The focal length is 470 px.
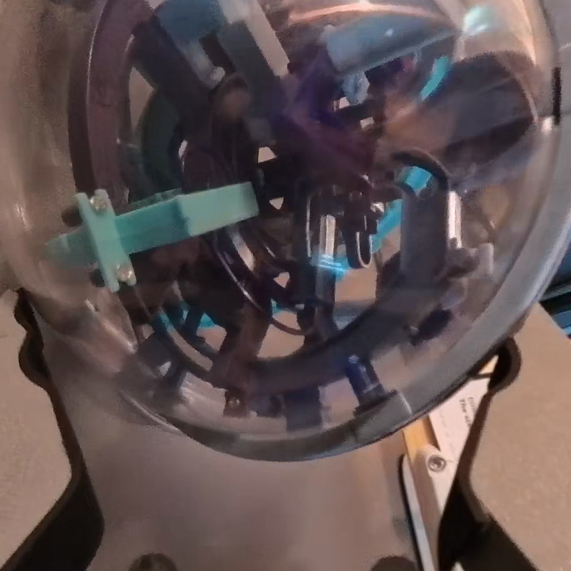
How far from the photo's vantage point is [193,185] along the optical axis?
0.340 ft

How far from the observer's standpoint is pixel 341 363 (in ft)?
0.326

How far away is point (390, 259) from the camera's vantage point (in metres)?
0.098

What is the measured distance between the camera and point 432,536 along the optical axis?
30.7 centimetres

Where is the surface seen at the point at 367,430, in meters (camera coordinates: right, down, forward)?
(0.017, 0.032, 0.098)

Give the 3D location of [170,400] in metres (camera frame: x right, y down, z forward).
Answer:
(-0.027, 0.027, 0.105)

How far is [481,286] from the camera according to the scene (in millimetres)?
94

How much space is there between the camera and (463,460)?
2.90 inches

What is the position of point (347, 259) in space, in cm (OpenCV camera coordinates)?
(1.3, -0.5, 10.0)

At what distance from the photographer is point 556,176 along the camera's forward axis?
91 millimetres

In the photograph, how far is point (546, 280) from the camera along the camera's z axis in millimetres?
91

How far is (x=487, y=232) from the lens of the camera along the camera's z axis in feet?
0.310
